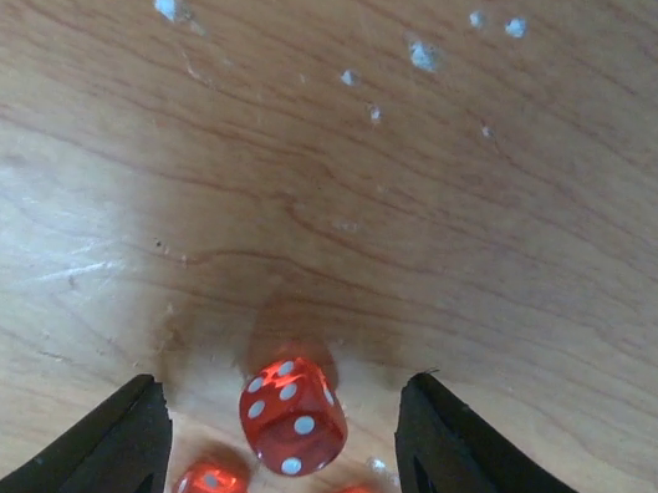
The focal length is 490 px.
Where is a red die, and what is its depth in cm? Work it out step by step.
Pixel: (291, 413)
Edge pixels: (265, 368), (318, 470)
Apparent size = sqrt((318 - 265)**2 + (470 - 368)**2) = 115 px
True size ~ 2.1 cm
Depth = focal length * true size / apparent size = 490 * 2.1 / 115 = 8.9 cm
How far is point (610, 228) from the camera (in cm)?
9.1
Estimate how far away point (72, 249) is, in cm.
9.0
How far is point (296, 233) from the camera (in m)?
0.09
